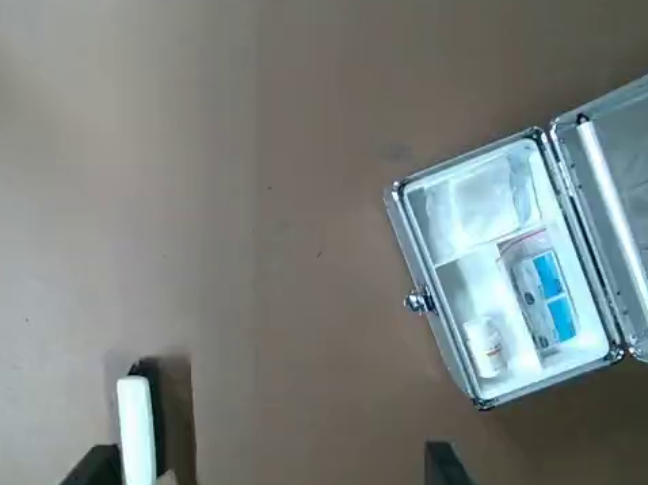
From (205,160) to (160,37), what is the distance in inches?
6.25

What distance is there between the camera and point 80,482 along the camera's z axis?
0.114 meters

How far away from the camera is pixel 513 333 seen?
549 millimetres

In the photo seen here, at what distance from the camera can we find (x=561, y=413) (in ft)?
2.121

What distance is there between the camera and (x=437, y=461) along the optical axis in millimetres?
128

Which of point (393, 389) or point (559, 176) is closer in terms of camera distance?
point (559, 176)

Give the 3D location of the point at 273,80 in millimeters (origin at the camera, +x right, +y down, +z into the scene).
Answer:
(-62, -195, 640)

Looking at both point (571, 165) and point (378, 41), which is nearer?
point (571, 165)

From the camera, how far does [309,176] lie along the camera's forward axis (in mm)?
642

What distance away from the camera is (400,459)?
25.54 inches

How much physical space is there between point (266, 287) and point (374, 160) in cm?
20.4

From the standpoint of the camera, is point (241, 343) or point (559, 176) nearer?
point (559, 176)

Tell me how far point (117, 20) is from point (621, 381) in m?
0.759

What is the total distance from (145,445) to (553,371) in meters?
0.465

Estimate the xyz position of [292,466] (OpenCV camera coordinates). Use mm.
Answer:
(-40, 284, 650)

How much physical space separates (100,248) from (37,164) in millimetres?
131

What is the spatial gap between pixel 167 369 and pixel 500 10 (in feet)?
1.953

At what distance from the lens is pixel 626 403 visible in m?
0.645

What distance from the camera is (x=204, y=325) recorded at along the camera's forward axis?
64.7 cm

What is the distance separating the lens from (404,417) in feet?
2.125

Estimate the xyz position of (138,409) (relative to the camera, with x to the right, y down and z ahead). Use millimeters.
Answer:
(-219, 198, 604)
